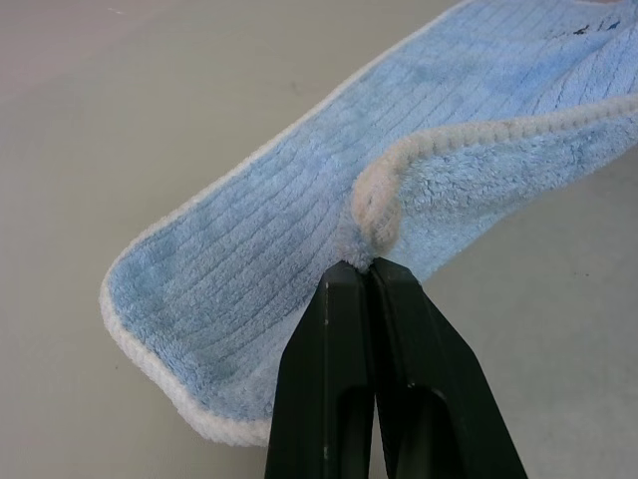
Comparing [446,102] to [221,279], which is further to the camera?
[446,102]

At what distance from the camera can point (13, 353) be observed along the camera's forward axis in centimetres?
14.1

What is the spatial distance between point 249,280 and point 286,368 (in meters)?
0.057

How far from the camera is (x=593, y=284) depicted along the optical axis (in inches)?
5.92

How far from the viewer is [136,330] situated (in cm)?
10.8

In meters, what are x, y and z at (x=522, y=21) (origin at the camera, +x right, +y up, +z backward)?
(0.096, 0.103, -0.182)

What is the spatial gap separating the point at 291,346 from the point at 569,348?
0.409ft

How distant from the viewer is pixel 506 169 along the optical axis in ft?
0.359

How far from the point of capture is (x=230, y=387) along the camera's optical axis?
9.8cm

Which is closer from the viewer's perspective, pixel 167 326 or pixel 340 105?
pixel 167 326

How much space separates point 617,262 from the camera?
15.2cm

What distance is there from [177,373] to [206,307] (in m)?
0.021

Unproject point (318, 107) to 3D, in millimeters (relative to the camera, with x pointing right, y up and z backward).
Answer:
(0, 61, -179)

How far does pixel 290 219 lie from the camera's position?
5.23 inches

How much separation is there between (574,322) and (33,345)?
7.85 inches

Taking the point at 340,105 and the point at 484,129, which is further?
the point at 340,105

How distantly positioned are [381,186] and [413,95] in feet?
0.324

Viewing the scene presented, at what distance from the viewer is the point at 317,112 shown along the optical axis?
17.5 cm

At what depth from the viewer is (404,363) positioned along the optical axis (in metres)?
0.062

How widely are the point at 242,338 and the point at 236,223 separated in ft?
0.135

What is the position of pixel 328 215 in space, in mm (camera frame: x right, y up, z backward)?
(3, 9, -134)
